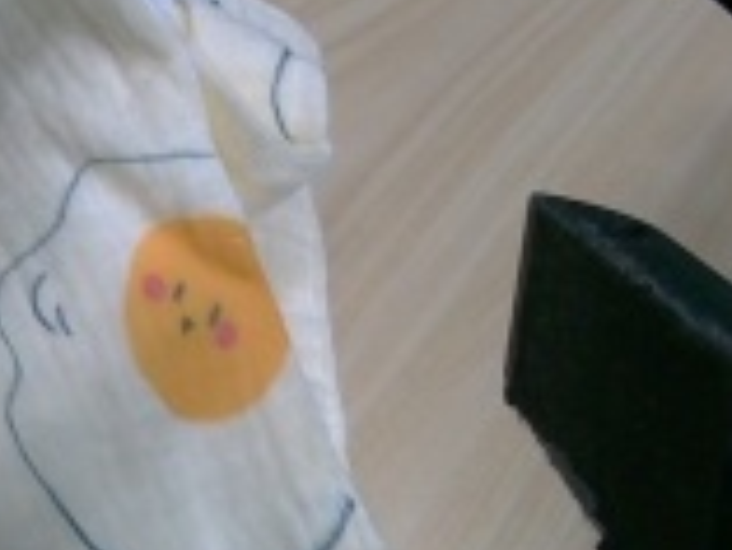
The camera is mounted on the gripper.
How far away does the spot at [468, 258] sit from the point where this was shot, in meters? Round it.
about 0.26 meters
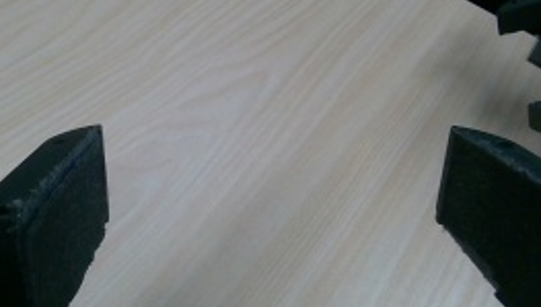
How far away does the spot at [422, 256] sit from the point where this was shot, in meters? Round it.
about 0.25 meters
